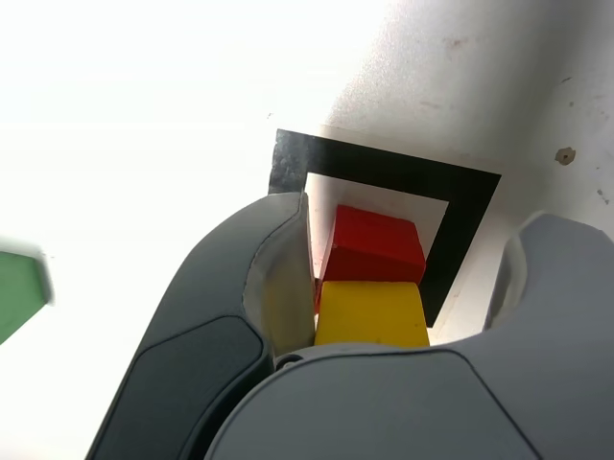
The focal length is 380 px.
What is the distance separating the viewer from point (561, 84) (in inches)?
5.89

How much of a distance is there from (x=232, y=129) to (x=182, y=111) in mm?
25

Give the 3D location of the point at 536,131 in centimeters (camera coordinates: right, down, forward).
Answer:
(10.0, -4.2, 15.9)

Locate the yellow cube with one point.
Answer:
(373, 313)

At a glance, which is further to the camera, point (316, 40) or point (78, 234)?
point (78, 234)

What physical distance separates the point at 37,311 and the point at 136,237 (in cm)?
10.2

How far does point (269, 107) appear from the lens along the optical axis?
0.558 ft

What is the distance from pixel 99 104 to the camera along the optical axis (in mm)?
181

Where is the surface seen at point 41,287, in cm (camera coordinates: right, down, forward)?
(-17.5, 3.8, 24.7)

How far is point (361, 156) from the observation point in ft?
0.57

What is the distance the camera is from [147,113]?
0.18 meters

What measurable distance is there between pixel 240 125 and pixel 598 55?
14.8 centimetres

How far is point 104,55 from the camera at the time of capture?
6.65 inches

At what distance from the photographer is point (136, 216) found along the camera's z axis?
209 mm

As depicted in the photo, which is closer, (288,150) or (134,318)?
(288,150)

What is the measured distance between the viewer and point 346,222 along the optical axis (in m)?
0.17

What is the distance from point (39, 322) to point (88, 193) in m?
0.13

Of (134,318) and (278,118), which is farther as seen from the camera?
(134,318)
